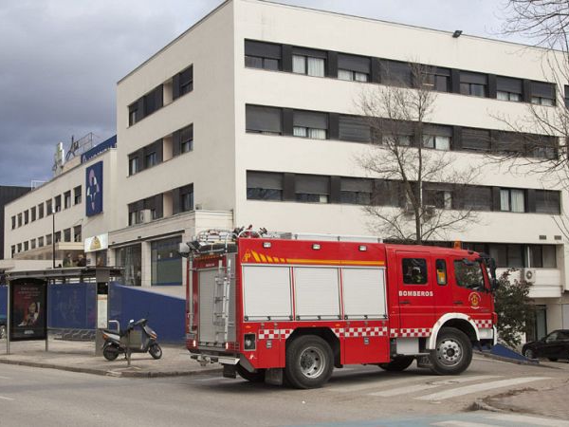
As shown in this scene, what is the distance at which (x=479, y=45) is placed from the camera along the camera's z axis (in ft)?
132

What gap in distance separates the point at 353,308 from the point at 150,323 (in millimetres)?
13090

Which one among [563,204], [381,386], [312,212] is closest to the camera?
[381,386]

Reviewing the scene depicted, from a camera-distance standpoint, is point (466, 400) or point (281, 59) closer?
point (466, 400)

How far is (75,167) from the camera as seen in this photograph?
177 feet

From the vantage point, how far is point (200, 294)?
15.2 meters

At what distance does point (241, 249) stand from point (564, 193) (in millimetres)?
32825

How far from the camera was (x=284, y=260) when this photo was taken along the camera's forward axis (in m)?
14.6

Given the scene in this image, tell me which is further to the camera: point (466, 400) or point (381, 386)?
point (381, 386)

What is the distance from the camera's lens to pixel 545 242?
41.4 m

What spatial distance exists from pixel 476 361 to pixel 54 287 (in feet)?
56.4

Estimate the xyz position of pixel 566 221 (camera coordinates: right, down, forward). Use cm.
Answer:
(1563, 45, 4123)

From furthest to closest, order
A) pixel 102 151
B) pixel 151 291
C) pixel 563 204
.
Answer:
1. pixel 102 151
2. pixel 563 204
3. pixel 151 291

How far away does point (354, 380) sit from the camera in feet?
53.1

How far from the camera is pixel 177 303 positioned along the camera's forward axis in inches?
1013

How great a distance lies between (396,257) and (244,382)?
4249mm

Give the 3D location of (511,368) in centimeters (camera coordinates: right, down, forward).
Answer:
(561, 383, 1840)

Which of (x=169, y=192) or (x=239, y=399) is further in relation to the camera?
(x=169, y=192)

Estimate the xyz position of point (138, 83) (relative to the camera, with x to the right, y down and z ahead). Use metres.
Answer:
(-8.33, -7.46, 42.60)

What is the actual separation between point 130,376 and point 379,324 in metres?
6.26

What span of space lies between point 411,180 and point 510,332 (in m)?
7.20

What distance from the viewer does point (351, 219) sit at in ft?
115

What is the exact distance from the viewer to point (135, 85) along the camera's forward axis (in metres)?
43.1
